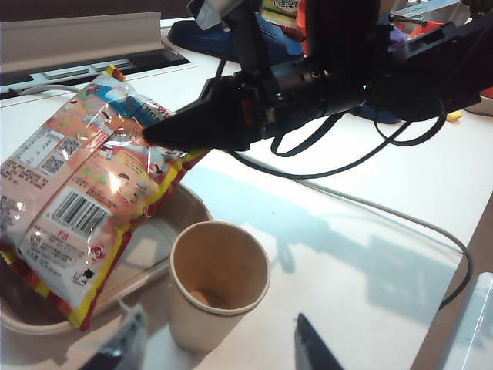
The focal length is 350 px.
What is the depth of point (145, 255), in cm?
35.3
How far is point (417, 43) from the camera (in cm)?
28.9
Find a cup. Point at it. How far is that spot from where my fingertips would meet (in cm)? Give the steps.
Where the fingertips would meet: pixel (218, 326), depth: about 9.5 cm
Cup: pixel (219, 264), depth: about 30.5 cm
Ahead = object depth - fingertip depth = 30.5 - 9.5 = 21.0 cm
Right of the fingertips: about -2.0 cm
Down from the fingertips: about 3.0 cm
Total distance = sqrt(ahead^2 + right^2 + down^2) = sqrt(21.0^2 + (-2.0)^2 + 3.0^2) = 21.3 cm
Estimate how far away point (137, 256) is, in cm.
35.0
